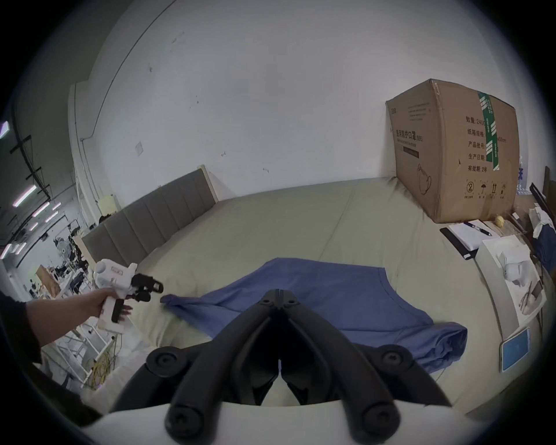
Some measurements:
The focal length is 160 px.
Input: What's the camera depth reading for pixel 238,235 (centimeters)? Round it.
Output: Maybe 74 cm.
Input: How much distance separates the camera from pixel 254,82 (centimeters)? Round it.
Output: Around 87 cm.
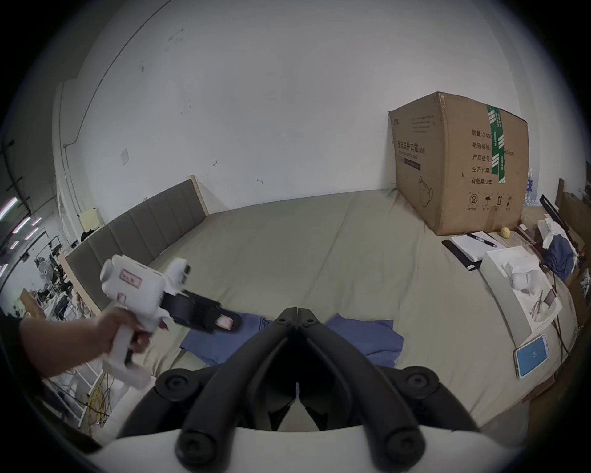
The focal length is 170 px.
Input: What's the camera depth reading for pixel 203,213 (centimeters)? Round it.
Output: Maybe 137 cm.
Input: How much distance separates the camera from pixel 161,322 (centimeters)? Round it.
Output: Around 19 cm.
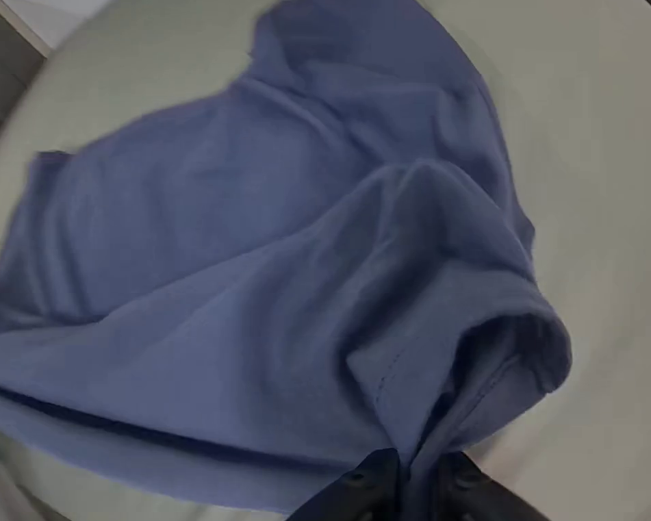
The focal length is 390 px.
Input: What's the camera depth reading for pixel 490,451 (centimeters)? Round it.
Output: Maybe 15 cm.
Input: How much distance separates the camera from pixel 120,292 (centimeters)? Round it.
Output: Around 27 cm.
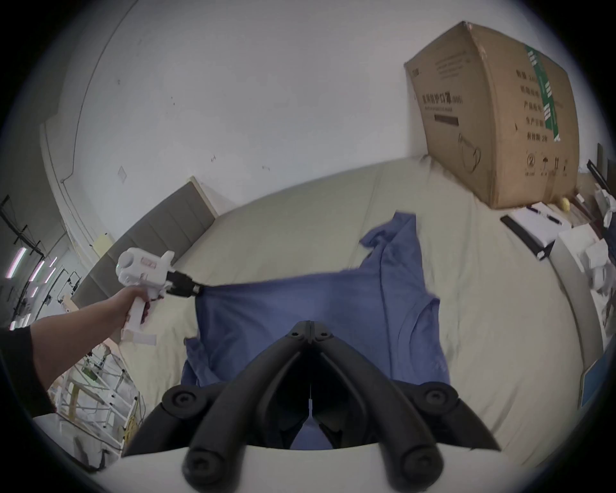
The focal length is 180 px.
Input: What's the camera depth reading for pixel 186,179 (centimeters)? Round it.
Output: Maybe 119 cm.
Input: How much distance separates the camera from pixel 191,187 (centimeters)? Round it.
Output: Around 113 cm.
